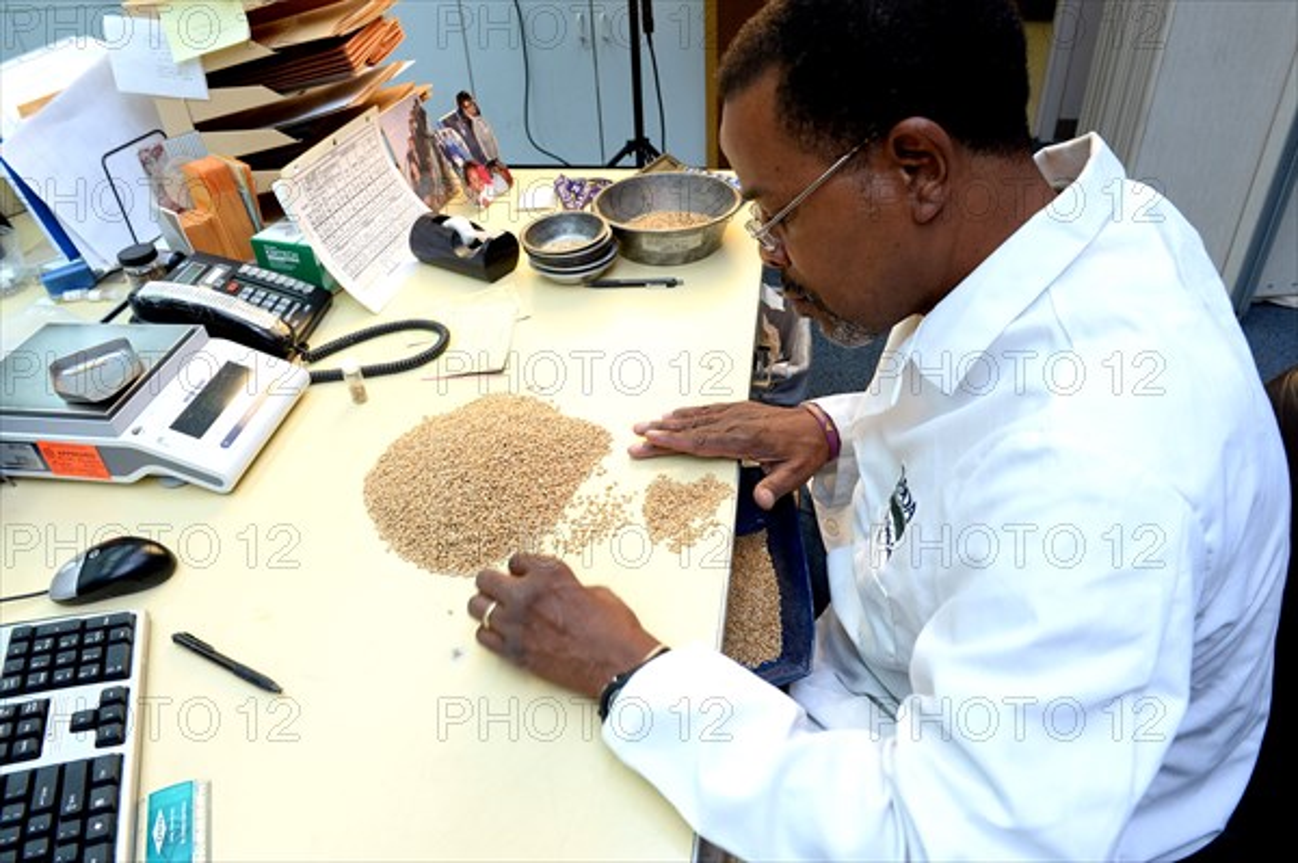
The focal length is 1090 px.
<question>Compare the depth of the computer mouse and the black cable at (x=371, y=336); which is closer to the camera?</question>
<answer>computer mouse</answer>
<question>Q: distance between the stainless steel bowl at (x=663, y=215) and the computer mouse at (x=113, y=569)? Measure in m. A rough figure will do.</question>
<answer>0.9</answer>
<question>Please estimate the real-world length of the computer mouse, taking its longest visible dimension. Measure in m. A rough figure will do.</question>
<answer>0.1</answer>
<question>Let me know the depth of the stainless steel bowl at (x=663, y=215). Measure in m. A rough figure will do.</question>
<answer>1.5</answer>
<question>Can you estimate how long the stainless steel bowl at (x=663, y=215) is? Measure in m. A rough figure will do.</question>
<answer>0.2</answer>
